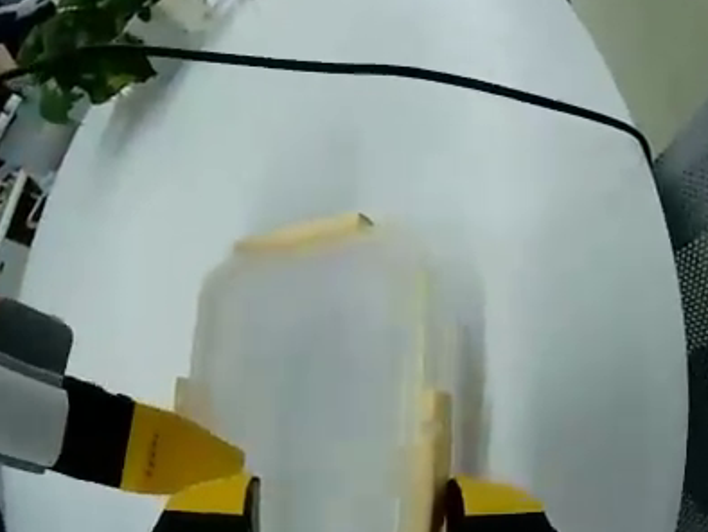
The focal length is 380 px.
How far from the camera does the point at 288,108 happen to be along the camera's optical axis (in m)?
0.311

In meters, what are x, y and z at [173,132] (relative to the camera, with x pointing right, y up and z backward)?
(-0.231, 0.174, -0.429)

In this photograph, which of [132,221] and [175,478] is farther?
[132,221]

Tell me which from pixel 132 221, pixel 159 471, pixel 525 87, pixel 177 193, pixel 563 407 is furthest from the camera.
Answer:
pixel 132 221

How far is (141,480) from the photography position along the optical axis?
8.1cm

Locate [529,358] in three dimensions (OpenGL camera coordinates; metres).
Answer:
(0.079, -0.041, -0.156)

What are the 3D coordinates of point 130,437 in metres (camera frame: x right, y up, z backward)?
(-0.061, -0.044, -0.082)

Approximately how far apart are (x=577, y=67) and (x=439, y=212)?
141mm

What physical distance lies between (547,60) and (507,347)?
0.191 m

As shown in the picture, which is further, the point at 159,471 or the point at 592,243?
the point at 592,243

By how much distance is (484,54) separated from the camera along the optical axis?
230 mm

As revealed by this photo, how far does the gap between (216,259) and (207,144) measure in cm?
15.0

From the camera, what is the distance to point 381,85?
0.265m

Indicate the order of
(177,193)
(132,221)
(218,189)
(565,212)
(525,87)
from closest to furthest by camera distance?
1. (565,212)
2. (525,87)
3. (218,189)
4. (177,193)
5. (132,221)

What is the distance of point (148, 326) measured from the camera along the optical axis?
0.310 metres

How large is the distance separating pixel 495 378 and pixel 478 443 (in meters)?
0.031

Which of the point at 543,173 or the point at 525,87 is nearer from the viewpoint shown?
the point at 543,173

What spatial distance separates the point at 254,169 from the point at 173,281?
119mm

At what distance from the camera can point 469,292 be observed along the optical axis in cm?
18.1

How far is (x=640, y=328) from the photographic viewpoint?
134mm

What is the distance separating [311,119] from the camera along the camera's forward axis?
0.945 feet

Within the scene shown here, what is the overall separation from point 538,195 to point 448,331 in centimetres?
8.5

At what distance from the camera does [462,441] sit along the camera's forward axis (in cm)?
15.7
